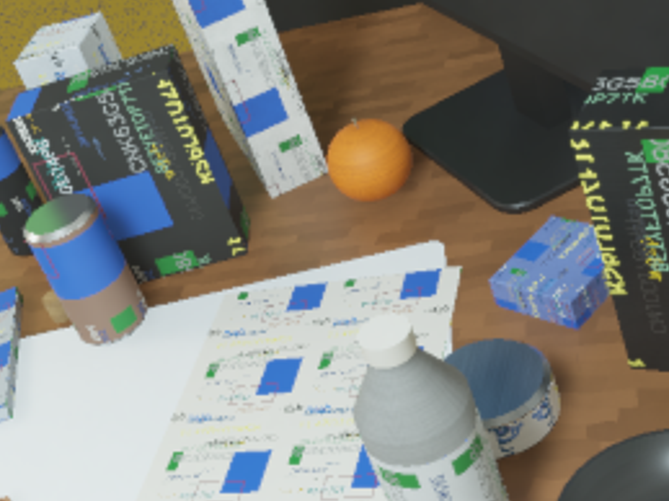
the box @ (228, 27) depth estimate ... 105.7 cm
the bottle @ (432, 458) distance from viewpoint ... 66.2 cm
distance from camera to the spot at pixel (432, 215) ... 104.2 cm
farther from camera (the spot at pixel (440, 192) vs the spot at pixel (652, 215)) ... The spot at pixel (440, 192)
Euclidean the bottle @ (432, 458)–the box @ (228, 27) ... 52.2 cm
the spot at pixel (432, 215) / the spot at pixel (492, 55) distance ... 27.5 cm
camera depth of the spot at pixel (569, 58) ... 94.0 cm
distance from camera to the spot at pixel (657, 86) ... 72.7 cm
